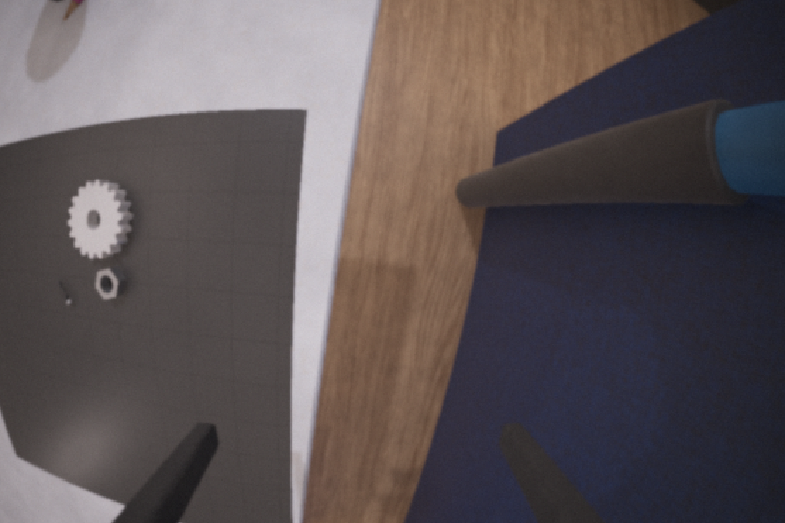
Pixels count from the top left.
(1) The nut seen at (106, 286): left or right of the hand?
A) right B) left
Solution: B
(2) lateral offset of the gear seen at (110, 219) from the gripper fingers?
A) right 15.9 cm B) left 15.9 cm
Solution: B
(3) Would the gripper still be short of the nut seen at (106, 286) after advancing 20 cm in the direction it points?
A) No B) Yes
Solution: A
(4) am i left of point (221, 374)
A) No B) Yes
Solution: A
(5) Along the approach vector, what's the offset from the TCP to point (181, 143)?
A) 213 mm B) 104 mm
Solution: B
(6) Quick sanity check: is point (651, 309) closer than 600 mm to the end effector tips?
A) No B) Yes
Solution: B
